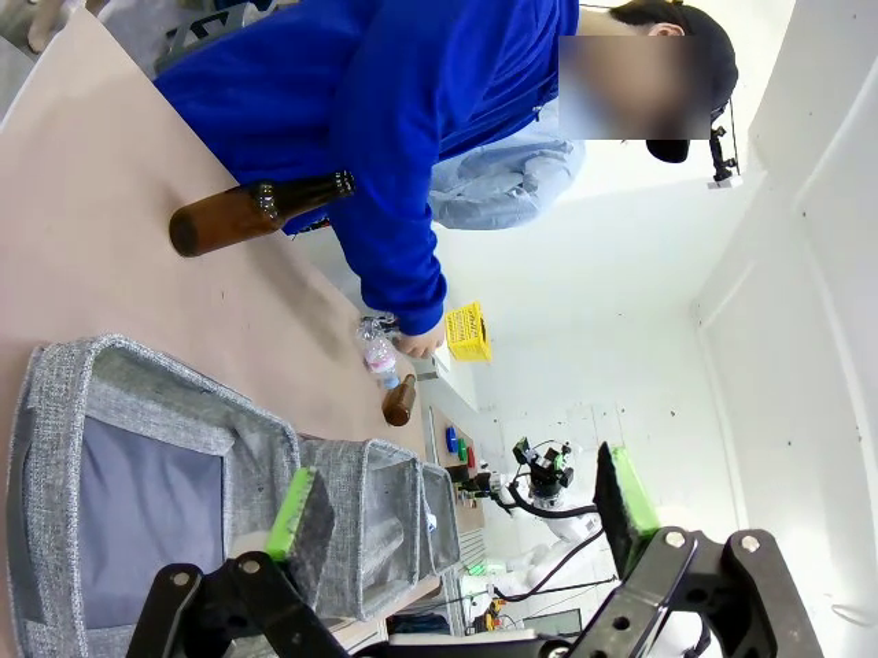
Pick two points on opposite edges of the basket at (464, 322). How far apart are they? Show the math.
Actual size ≈ 27.7 cm
Opposite edges: (462, 309), (472, 361)
Size in pixels = √((472 − 462)² + (361 − 309)²) = 53 px
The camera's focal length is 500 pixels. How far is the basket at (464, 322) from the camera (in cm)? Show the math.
Distance from the camera = focal length × actual size ÷ size in pixels = 500 × 27.7 ÷ 53 = 261.3 cm
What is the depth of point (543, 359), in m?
3.976
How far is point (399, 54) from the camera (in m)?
0.485
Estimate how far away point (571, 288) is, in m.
3.246
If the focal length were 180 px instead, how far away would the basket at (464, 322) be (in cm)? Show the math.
Distance from the camera = focal length × actual size ÷ size in pixels = 180 × 27.7 ÷ 53 = 94.1 cm
